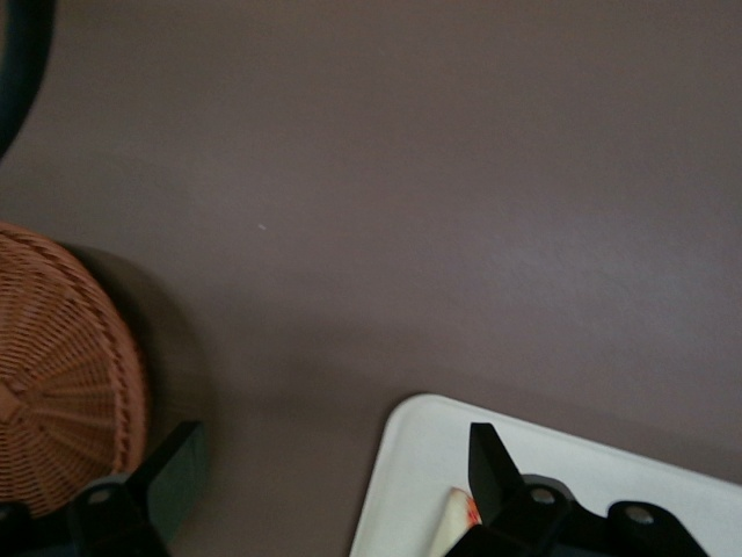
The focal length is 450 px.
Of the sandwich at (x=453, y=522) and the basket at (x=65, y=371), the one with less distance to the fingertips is the sandwich.
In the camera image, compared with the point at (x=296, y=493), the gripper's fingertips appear higher.
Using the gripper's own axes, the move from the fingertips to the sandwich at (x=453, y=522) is 2.8 in to the right, 5.9 in down and 5.7 in forward.
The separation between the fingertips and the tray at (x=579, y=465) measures 9.4 in.
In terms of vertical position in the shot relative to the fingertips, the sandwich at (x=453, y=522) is further down.
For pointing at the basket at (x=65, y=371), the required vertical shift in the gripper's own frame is down.
